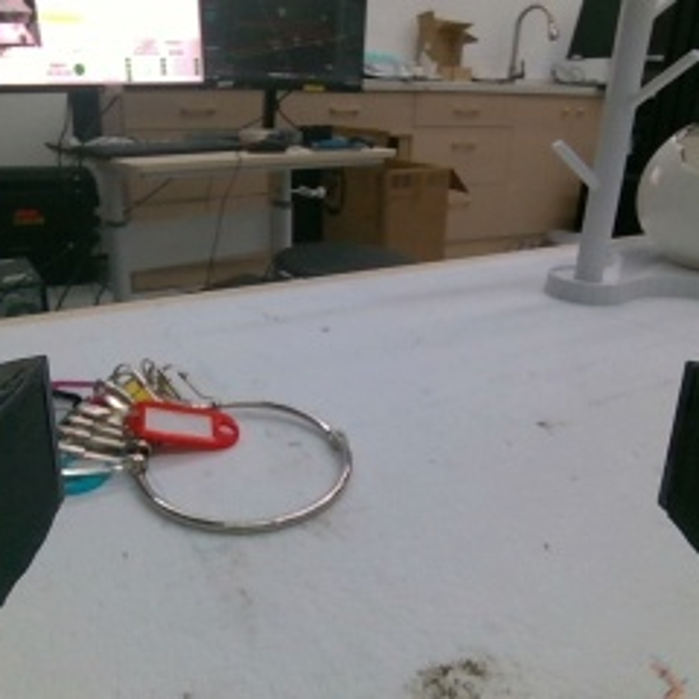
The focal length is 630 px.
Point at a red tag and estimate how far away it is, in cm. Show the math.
Position in the image: (167, 423)
Endpoints: (126, 420), (236, 431)
Size in pixels = √((236 − 126)² + (431 − 420)²) = 111 px
Physical size ≈ 4.6 cm
Distance from the camera = focal length × physical size ÷ size in pixels = 630 × 4.6 ÷ 111 = 26.1 cm
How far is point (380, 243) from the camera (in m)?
2.446
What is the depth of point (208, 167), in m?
1.536
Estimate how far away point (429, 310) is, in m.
0.440
